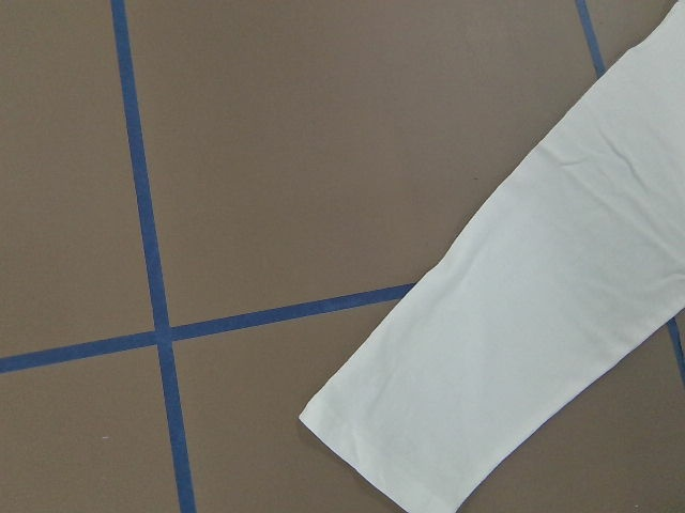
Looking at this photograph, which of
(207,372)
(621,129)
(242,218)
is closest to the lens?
(207,372)

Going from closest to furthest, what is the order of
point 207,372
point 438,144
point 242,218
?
point 207,372, point 242,218, point 438,144

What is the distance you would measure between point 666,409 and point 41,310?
1.566 ft

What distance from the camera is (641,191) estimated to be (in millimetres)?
430

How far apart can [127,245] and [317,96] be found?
0.184 metres

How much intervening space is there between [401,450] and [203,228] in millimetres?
216

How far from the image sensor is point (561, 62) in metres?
0.440

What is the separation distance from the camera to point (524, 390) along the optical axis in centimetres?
38.1

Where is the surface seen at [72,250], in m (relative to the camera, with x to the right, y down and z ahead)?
(-0.190, -0.006, 0.348)

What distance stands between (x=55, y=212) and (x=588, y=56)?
1.506 ft

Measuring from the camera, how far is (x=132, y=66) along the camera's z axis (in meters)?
0.377

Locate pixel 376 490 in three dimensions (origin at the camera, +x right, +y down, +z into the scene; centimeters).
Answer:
(2.4, 16.4, 35.4)

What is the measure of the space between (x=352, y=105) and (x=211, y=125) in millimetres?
112

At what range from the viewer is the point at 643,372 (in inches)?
15.79

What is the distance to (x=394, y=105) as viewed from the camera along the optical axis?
406 millimetres

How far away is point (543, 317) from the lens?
15.49 inches

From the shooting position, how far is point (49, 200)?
35.1 cm

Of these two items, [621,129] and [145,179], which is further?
[621,129]

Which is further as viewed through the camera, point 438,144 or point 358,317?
point 438,144

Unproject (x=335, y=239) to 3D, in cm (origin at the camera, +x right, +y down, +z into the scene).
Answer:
(-0.6, -1.5, 37.9)

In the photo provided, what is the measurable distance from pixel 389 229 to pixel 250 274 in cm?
11.1

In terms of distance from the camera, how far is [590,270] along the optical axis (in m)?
0.408
